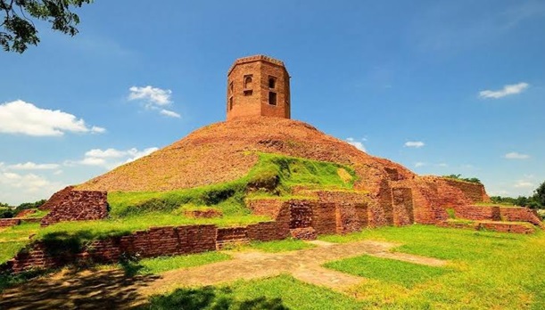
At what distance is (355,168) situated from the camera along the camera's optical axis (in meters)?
24.5

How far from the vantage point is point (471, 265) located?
8.50m

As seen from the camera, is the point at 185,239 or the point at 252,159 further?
the point at 252,159

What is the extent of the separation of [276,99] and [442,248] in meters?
26.1

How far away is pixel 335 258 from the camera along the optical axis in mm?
9609

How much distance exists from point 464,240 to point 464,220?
6.88 m

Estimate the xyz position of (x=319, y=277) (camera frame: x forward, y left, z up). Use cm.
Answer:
(741, -112, -291)

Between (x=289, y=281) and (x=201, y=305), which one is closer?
(x=201, y=305)

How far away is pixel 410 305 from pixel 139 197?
14239mm

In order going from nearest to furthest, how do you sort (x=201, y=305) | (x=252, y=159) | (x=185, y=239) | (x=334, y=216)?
(x=201, y=305), (x=185, y=239), (x=334, y=216), (x=252, y=159)

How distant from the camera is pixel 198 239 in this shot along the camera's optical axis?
405 inches

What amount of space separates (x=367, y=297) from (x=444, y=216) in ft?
53.2

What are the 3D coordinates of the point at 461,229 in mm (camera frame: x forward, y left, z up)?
(17188, -10397, -4095)

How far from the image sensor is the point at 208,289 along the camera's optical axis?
6.26 metres

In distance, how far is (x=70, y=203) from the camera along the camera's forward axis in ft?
44.7

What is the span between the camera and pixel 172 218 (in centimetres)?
1350

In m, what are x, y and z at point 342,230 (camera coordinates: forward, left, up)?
(15.39, -3.47, -3.71)

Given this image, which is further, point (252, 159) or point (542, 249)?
point (252, 159)

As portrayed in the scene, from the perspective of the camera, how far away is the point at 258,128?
2797cm

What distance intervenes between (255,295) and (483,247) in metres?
9.72

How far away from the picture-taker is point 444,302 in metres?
5.62

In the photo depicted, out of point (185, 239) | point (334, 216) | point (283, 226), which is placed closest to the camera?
point (185, 239)

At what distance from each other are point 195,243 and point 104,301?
4506 millimetres
